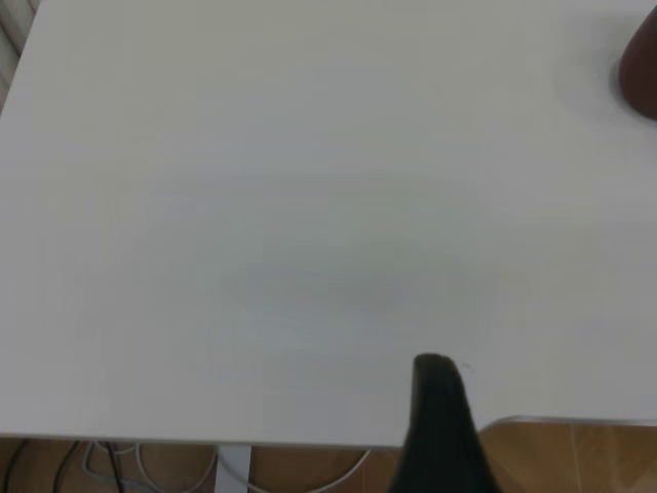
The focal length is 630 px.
The surface at (451, 69) is how far from the surface at (377, 177), in centimetres? Number only.
13.8
Give me the depth of the surface at (242, 179). Report lengths in centimetres. Number only.
55.0
how far away is the surface at (95, 24) from the camera in this shot
Report lengths in centimetres. Number only.
63.3
Can you tell how far the surface at (397, 58) is from the camera, in centimetres? Number only.
60.3
